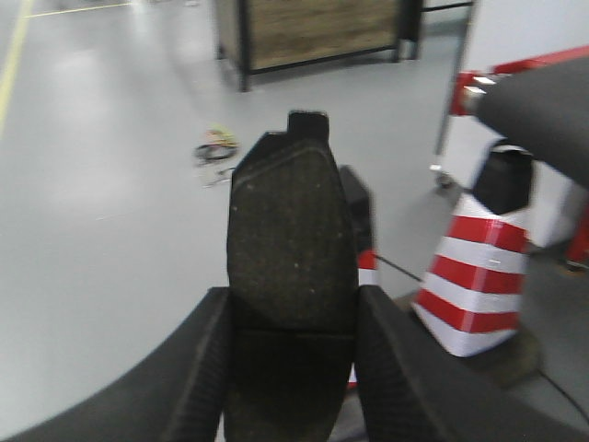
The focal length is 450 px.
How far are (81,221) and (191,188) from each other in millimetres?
509

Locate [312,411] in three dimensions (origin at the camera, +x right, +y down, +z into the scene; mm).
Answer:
(5, 58, 128)

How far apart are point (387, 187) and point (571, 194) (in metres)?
0.72

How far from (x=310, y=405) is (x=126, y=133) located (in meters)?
2.49

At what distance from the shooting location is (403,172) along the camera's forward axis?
2057mm

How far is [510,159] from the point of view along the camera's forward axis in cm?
95.8

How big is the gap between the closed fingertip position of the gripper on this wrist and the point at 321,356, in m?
0.01

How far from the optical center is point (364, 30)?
2.87m

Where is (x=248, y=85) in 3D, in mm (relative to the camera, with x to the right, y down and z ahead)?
(-281, -758, 2858)

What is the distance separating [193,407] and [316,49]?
9.618 ft

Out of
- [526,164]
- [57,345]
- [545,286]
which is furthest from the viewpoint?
[545,286]

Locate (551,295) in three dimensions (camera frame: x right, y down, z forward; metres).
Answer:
(0.821, 0.285, 1.454)

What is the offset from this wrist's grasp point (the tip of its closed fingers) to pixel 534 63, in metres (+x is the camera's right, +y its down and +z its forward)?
(0.490, -0.319, 0.811)

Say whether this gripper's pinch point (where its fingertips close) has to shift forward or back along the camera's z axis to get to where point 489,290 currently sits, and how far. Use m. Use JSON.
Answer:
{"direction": "forward", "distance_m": 0.982}

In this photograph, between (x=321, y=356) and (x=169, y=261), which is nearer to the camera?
(x=321, y=356)

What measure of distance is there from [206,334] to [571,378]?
4.723ft

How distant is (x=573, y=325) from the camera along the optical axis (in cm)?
136.0

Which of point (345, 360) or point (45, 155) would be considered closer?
point (345, 360)

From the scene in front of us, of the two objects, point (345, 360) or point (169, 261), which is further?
point (169, 261)

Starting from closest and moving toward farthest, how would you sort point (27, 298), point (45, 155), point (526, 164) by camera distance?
point (526, 164)
point (27, 298)
point (45, 155)

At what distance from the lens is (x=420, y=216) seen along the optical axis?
1.81 metres

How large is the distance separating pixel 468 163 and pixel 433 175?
31.2 cm

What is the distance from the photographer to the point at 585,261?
1520 mm

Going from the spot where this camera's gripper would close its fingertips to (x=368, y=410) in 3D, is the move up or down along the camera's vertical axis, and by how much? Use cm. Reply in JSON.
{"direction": "down", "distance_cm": 1.9}

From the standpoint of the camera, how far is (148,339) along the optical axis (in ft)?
4.00

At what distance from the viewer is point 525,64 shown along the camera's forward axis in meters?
0.93

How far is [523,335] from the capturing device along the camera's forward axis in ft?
4.25
